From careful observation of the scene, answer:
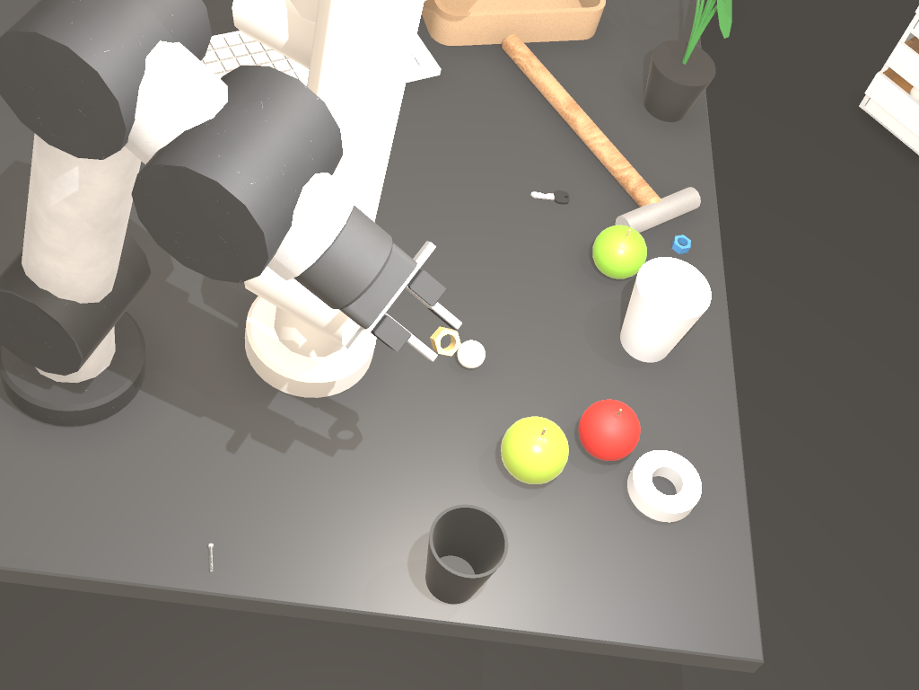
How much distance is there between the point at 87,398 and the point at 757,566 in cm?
153.2

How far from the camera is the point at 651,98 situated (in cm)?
155.7

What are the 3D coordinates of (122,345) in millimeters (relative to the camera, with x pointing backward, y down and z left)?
(-1188, 0, 321)

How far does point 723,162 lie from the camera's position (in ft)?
9.68

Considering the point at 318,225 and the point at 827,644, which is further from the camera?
the point at 827,644

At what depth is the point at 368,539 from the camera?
1.16 metres

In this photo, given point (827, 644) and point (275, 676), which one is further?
point (827, 644)

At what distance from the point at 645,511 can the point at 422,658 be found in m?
0.98

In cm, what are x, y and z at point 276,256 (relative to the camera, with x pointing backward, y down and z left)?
(-85.3, -6.1, 12.5)

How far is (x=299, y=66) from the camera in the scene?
1.48 metres

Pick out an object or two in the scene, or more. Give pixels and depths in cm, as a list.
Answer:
- cup (463, 552): 115.7 cm

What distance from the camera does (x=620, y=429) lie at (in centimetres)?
122.1

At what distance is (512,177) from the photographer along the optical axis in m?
1.47

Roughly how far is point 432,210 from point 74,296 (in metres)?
0.48

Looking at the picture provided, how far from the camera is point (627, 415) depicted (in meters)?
1.23

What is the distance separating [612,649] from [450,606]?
0.16 meters

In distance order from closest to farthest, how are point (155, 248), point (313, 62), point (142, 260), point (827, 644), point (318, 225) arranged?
point (318, 225)
point (313, 62)
point (142, 260)
point (155, 248)
point (827, 644)

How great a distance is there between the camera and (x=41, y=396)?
1.14 metres
